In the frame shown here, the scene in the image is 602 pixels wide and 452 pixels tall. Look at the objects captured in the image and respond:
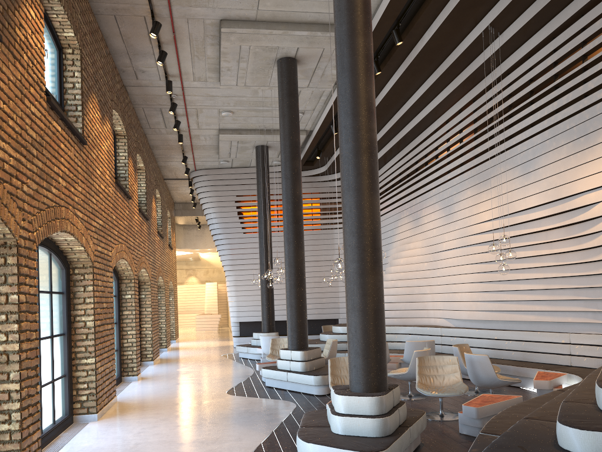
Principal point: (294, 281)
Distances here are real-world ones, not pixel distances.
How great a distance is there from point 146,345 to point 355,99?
1061cm

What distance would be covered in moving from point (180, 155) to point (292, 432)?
11.7 metres

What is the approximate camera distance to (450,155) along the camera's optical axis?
10887mm

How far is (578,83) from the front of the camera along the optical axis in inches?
271

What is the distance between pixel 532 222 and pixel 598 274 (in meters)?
1.22

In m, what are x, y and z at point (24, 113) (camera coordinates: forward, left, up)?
(4.92, 2.56, 1.60)

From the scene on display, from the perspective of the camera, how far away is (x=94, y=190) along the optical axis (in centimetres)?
765

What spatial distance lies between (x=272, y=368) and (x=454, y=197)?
499 centimetres

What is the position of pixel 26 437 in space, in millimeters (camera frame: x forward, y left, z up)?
(4701, 2433, -1408)

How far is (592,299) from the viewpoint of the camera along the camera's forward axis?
795 cm

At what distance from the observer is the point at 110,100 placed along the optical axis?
921 cm

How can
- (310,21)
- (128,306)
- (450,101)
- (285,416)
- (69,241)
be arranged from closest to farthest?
(69,241)
(285,416)
(310,21)
(450,101)
(128,306)

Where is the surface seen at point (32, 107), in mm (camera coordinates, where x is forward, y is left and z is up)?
(5085, 2579, 1712)

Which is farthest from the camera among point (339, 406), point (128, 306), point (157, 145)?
point (157, 145)

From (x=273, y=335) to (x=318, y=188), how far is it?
5911mm

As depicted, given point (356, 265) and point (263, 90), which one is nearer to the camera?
point (356, 265)

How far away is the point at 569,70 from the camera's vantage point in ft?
32.4

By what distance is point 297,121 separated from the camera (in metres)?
9.44

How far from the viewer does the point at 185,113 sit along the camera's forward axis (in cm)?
1241

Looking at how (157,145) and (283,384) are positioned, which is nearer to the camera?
(283,384)

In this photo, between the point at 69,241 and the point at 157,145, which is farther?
the point at 157,145

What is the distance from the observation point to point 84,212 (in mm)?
7074

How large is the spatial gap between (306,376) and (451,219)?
15.1 ft
